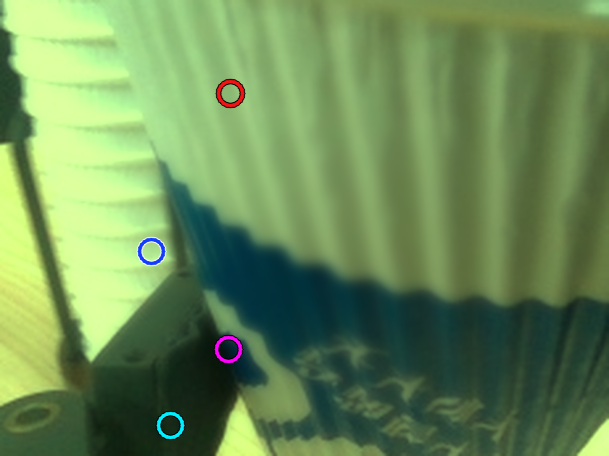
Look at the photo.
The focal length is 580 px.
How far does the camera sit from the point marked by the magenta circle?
7.6 cm
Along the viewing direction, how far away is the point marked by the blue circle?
24.2 cm
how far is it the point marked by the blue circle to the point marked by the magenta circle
17.4 cm
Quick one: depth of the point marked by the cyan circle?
6.8 cm
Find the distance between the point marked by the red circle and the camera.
4.4 cm
